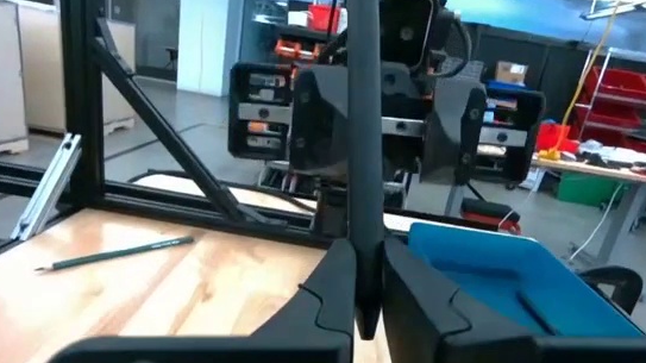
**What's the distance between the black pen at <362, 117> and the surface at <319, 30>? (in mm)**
2149 mm

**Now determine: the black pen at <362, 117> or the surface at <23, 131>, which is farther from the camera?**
the surface at <23, 131>

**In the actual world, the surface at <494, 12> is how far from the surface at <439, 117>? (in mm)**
5046 mm

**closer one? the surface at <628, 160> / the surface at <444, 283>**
the surface at <444, 283>

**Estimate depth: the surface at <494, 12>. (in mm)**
4452 mm

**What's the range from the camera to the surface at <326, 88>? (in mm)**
207 mm

